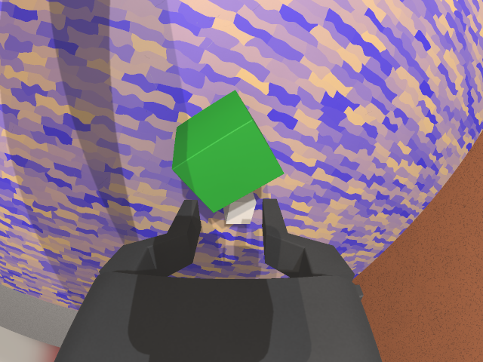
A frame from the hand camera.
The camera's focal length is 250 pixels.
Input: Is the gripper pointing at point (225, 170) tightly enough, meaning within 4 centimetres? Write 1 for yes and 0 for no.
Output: 1
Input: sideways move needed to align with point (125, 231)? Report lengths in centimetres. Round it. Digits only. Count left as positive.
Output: 12
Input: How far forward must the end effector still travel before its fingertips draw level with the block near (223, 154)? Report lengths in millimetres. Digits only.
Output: 19
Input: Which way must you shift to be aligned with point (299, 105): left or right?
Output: right
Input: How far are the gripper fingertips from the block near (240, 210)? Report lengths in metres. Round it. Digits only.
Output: 0.09
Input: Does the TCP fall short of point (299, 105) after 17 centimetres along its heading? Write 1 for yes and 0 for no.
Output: 0
